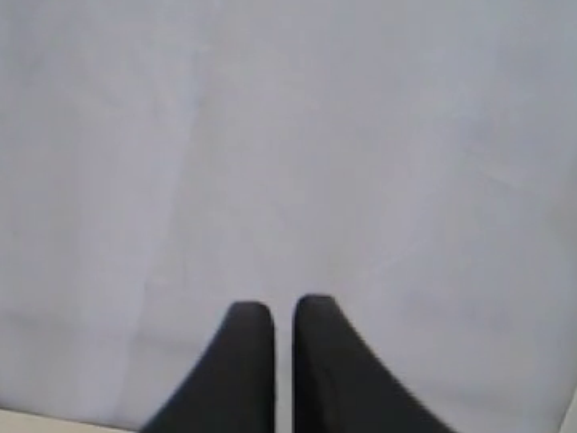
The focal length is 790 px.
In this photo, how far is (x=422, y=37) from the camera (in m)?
0.772

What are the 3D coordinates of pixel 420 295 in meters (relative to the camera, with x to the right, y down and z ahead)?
(0.140, 0.084, 0.852)

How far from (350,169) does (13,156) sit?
13.76 inches

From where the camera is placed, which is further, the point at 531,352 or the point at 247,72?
the point at 531,352

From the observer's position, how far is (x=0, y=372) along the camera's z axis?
883 millimetres

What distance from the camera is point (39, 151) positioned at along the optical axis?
80.8 centimetres

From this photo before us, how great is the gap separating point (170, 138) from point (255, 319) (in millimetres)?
708

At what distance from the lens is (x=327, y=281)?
2.782ft

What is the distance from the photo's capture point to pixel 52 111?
79.5cm

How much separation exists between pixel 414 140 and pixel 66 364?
1.481ft

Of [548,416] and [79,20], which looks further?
[548,416]

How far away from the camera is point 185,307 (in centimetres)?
85.8

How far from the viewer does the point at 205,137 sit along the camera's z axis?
2.630ft

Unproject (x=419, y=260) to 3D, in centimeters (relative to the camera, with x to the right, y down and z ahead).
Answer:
(13.7, 4.6, 84.0)

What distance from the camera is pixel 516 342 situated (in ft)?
2.842

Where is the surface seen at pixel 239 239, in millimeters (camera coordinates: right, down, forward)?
(-52, 25, 835)

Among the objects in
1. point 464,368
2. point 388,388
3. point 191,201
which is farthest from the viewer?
point 464,368

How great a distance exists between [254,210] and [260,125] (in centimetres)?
9.1

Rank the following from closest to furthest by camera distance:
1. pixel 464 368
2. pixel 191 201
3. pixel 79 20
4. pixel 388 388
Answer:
pixel 388 388, pixel 79 20, pixel 191 201, pixel 464 368

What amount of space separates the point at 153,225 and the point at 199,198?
5.9cm

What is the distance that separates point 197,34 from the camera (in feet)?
2.528

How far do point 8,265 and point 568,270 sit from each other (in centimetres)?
59.1

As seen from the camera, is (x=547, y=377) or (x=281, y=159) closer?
(x=281, y=159)
